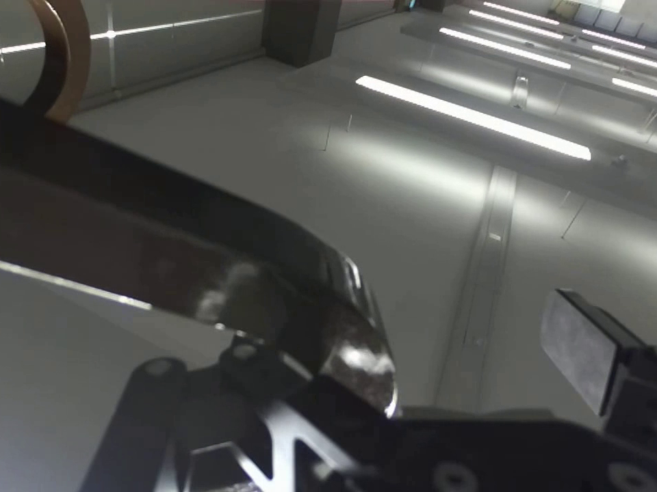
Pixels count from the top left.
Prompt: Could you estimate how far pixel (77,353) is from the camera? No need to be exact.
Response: The camera is 0.9 metres from pixel (77,353).

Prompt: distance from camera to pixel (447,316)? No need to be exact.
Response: Around 2.0 metres.

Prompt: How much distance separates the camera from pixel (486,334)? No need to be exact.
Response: Maybe 2.0 metres.

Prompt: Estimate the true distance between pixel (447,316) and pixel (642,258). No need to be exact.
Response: The distance is about 1.6 metres.

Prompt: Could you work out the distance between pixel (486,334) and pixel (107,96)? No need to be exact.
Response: 2.7 metres

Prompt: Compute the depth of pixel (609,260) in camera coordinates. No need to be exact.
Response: 2.7 metres.

